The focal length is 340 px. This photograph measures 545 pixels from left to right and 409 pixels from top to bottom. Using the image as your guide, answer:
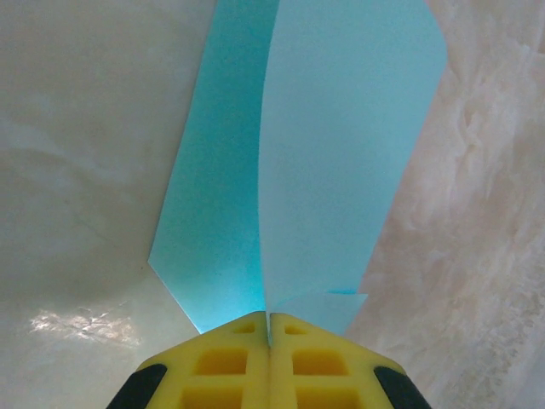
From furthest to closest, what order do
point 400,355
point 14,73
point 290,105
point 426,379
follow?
point 426,379 → point 400,355 → point 290,105 → point 14,73

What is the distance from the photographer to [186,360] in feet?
0.215

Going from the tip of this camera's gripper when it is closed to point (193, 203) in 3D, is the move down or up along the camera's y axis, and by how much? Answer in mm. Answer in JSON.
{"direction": "up", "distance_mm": 35}

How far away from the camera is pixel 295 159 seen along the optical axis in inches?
4.55

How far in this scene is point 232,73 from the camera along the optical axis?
9.3cm

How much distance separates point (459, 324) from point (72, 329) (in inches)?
10.88

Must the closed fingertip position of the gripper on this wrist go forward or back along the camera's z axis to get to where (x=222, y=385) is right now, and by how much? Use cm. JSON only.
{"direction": "back", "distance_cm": 3.5}

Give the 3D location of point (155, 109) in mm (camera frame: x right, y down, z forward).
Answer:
(-29, -25, 86)

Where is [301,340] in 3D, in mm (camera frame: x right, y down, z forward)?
(8, 29, 74)

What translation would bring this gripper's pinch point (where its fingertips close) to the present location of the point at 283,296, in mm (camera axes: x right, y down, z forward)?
(6, 1, 40)

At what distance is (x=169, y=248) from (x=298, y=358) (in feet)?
0.163

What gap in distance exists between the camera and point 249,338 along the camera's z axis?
74 millimetres

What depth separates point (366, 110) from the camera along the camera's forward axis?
0.418ft

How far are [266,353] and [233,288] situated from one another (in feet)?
0.163

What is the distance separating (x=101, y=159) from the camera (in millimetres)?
82

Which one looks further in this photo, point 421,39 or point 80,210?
point 421,39

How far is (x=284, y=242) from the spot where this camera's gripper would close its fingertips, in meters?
0.038

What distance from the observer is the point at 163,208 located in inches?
3.73

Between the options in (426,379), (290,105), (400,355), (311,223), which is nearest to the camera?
(290,105)

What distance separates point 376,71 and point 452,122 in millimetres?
68

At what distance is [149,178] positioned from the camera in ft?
0.296

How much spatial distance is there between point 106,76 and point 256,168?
0.160 ft

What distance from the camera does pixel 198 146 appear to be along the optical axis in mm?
95

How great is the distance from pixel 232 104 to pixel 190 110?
13 mm

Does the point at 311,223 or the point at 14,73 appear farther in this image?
the point at 311,223

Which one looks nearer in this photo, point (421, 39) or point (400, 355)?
point (421, 39)

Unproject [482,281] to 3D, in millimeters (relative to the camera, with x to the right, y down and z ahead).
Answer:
(171, 59, 264)
